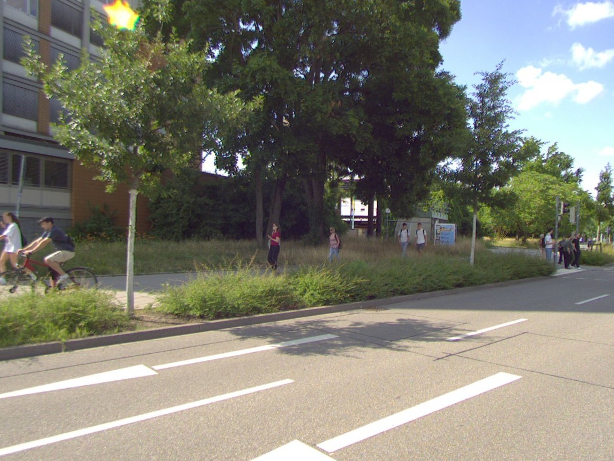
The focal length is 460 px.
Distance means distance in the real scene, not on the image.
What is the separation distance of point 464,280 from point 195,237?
15705 millimetres

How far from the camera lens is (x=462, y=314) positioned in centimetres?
925

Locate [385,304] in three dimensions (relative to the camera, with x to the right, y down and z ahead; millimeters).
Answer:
(1785, 1624, 10499)

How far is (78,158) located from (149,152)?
147cm

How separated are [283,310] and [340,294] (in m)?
1.50

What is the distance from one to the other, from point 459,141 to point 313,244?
11945 mm

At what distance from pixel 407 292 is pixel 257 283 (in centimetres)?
435

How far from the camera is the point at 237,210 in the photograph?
31400 millimetres

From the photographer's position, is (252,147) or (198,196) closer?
(252,147)

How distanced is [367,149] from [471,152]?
16.7 ft

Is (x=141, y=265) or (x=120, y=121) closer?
(x=120, y=121)

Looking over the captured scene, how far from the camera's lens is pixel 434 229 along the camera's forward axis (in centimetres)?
3041

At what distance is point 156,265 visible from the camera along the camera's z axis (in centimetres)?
1482

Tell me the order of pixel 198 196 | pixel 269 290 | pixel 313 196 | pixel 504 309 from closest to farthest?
pixel 269 290
pixel 504 309
pixel 313 196
pixel 198 196

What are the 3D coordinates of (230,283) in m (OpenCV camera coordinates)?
(-1.55, 1.03, 9.47)

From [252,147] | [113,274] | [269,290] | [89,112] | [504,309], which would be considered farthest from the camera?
[252,147]

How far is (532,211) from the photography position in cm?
4659

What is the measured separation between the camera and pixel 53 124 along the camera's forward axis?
770 centimetres

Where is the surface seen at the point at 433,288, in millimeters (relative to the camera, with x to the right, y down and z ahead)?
(3494, 1554, 12711)

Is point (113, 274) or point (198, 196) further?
point (198, 196)

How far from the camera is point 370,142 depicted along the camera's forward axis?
18.5 metres

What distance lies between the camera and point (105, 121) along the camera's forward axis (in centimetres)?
669

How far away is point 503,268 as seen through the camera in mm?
15506
